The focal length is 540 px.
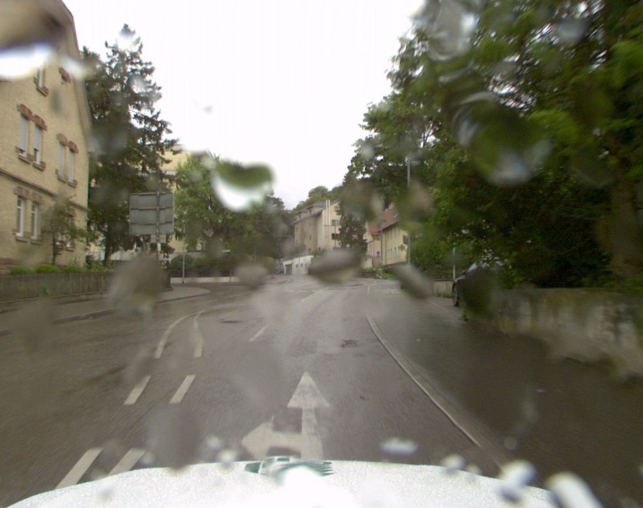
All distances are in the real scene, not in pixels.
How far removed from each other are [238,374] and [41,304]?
41.6 feet

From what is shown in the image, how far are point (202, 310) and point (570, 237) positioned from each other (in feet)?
37.9

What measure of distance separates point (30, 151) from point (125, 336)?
41.0ft

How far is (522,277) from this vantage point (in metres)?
11.8

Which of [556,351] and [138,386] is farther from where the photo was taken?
[556,351]

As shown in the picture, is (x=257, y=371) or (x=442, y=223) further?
(x=442, y=223)

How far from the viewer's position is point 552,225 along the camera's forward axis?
10404 mm

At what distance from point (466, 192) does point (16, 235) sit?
1659 centimetres

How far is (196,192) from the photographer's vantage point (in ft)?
154

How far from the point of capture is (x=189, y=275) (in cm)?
4393

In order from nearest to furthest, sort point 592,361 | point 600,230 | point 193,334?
point 592,361 → point 600,230 → point 193,334

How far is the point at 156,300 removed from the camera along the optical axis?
21.7 meters

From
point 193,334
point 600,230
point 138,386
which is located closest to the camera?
point 138,386

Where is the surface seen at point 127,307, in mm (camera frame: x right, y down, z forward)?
(-7075, 1903, 18899)

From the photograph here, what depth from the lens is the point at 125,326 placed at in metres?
13.1

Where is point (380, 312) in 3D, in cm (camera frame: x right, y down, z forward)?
(166, 167, 1580)

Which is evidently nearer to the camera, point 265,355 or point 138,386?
point 138,386

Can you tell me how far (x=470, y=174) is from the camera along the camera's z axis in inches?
381

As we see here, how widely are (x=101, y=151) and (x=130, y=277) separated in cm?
1074

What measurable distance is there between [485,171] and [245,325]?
6704 millimetres

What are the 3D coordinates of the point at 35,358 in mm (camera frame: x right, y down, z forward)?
(-4763, 1708, 8511)

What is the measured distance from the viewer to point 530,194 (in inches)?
376

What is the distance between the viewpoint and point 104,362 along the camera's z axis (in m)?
8.19
